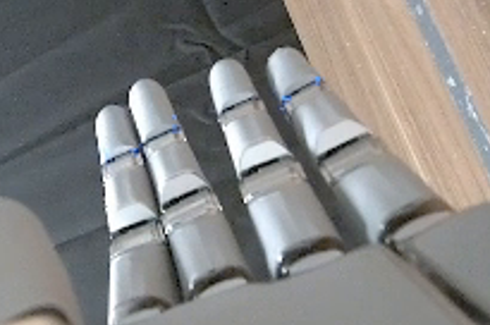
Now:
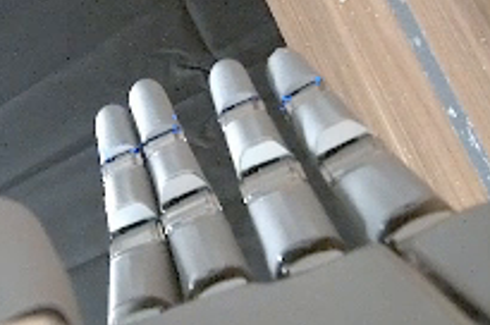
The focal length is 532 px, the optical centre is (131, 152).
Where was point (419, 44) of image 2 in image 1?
[421, 12]
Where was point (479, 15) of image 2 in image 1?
out of view
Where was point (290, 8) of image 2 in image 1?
out of view
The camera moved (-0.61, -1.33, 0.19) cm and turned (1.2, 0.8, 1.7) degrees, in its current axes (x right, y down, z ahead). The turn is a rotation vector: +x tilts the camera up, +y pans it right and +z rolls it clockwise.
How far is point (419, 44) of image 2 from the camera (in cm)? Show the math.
Match in image 1: (421, 12)
Lens distortion: small, but non-square pixels can throw off triangulation
Estimated depth ≈ 27.4 cm
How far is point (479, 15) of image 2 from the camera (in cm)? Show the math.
Match in image 1: out of view, so can't triangulate
Estimated depth ≈ 21.7 cm
